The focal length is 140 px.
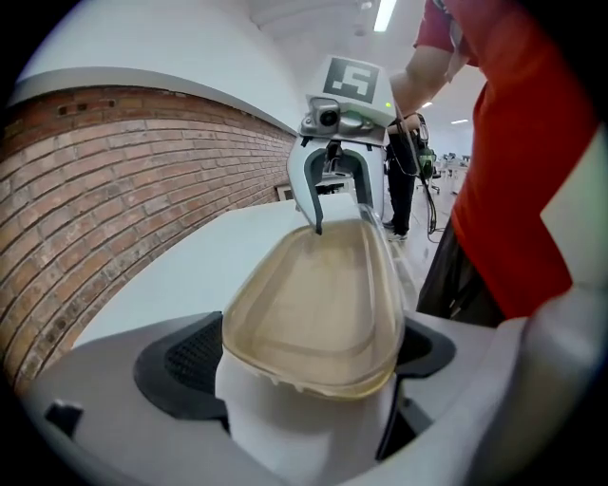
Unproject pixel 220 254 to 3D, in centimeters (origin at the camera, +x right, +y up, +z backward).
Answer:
(-18.6, -2.4, -29.5)

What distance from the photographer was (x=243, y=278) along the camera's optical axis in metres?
0.212

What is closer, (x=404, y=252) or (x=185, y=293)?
(x=185, y=293)

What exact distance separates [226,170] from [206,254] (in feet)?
2.467

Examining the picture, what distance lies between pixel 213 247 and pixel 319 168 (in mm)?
324

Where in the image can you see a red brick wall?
[114,189]

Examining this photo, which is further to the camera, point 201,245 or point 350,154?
point 201,245

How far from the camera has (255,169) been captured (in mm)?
1115

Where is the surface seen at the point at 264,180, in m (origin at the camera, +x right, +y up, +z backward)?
(-0.373, 0.599, -1.264)

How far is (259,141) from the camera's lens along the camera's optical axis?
1173mm

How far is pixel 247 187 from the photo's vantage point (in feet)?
3.340

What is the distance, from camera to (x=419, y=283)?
0.984 metres

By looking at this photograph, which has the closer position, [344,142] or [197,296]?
[344,142]

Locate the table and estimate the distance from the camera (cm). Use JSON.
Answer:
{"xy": [180, 284], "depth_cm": 21.8}

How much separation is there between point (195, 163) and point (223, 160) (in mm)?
229

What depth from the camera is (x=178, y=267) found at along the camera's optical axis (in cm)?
27.9

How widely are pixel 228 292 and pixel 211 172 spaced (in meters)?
0.813

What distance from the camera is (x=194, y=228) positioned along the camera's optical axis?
59.7cm

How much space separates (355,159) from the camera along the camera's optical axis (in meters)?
0.149
